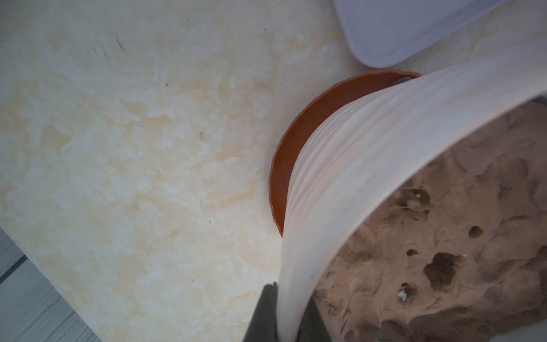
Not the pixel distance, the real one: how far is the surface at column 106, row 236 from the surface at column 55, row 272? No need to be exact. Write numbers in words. Eleven centimetres
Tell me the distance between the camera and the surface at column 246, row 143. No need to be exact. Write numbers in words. Twenty-one centimetres
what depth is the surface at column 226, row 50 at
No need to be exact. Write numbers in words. Eighteen centimetres
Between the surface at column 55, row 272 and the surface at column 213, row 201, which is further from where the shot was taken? The surface at column 55, row 272
